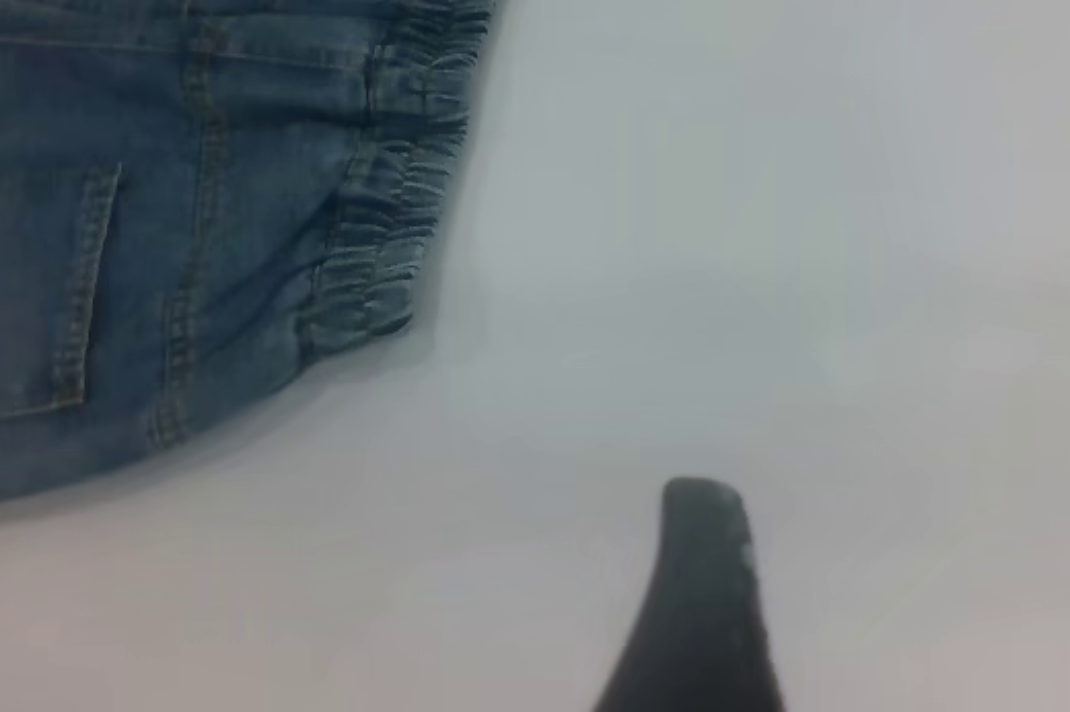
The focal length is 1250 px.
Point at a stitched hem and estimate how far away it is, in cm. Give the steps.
Pixel: (402, 165)
Endpoints: (364, 127), (458, 152)
Apparent size = sqrt((458 - 364)^2 + (152 - 127)^2) = 97 px
Real size: about 4.0 cm
Depth = focal length * real size / apparent size = 1250 * 4.0 / 97 = 51.5 cm
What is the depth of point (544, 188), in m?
0.490
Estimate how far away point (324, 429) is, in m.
0.444
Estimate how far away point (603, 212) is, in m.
0.481
